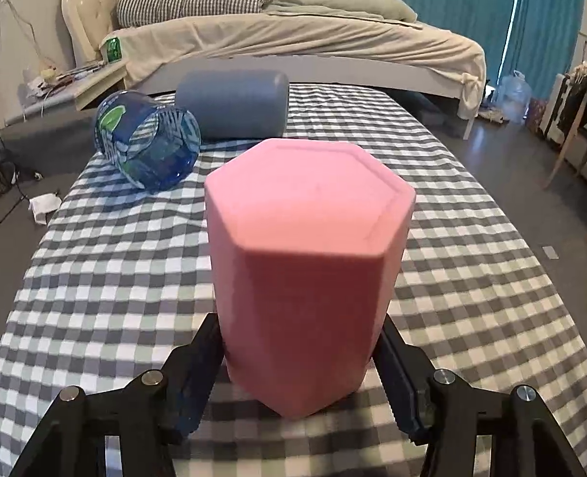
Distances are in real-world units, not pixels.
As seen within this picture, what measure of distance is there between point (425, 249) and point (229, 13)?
148.1cm

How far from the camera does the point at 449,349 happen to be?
13.4 centimetres

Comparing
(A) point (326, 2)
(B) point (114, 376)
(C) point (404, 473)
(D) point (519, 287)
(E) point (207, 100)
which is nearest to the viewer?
(C) point (404, 473)

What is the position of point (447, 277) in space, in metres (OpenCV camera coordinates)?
(0.096, 0.024, 0.169)

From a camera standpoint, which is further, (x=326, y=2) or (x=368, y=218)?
(x=326, y=2)

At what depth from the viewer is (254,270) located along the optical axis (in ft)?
0.202

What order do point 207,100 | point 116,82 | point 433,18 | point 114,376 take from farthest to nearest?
1. point 433,18
2. point 116,82
3. point 207,100
4. point 114,376

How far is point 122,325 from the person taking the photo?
13.9 centimetres

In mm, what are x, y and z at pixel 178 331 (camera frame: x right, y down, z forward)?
(-59, 47, 140)

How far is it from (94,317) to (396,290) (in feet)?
0.577

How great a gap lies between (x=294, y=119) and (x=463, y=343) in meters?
0.286

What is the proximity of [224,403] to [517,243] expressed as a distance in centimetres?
23.4

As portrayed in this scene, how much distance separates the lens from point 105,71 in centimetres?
85.3

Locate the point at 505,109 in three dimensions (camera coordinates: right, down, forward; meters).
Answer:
(1.873, -1.158, 1.966)

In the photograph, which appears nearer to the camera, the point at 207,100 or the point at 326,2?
the point at 207,100

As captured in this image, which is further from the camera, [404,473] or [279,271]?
[404,473]

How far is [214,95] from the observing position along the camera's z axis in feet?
0.789

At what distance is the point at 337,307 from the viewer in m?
0.068

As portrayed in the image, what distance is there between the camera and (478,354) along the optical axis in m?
0.130

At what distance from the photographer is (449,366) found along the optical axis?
0.417ft

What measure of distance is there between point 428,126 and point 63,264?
1.836 m

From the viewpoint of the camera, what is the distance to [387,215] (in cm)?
6.5

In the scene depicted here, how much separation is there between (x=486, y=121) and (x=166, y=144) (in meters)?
2.398
